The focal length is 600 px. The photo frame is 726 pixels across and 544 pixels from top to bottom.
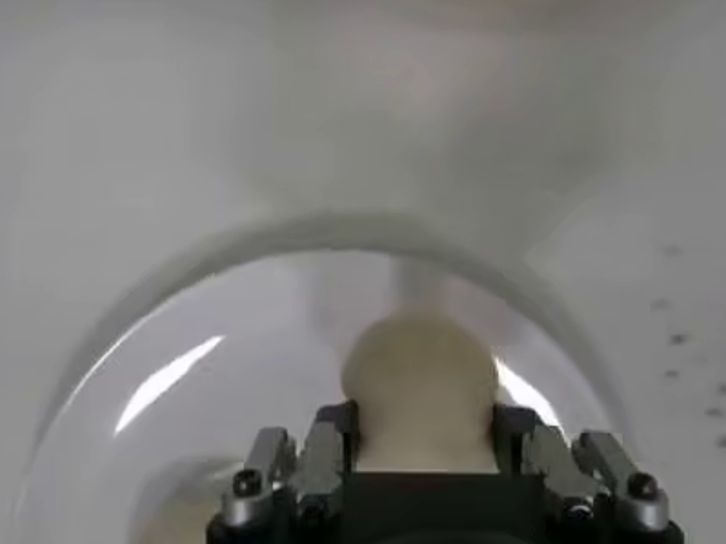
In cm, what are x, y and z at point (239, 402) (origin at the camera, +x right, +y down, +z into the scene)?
(-6.7, 7.1, 32.6)

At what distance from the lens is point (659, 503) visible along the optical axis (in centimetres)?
14.4

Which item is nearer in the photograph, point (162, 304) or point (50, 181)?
point (162, 304)

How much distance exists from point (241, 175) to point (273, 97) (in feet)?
0.162

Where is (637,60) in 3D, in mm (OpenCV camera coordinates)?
(165, -126, 347)

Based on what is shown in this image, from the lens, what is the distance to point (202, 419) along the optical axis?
0.325 m

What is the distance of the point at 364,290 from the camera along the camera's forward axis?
1.048 ft

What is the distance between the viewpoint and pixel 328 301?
12.64 inches

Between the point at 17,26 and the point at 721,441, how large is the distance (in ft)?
1.549

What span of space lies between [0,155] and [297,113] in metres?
0.169

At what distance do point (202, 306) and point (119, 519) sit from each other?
0.399ft

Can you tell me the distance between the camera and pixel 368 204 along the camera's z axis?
0.342m

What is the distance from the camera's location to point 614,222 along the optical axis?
340 mm

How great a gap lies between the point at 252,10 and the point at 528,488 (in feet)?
1.008

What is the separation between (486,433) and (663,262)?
0.618ft

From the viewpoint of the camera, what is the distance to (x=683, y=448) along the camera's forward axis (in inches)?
13.05

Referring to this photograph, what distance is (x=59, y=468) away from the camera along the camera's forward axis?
12.27 inches

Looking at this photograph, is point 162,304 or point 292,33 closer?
point 162,304

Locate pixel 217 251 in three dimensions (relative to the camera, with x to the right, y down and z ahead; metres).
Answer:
(-0.082, -0.011, 0.341)

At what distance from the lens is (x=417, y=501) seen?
15.2 cm
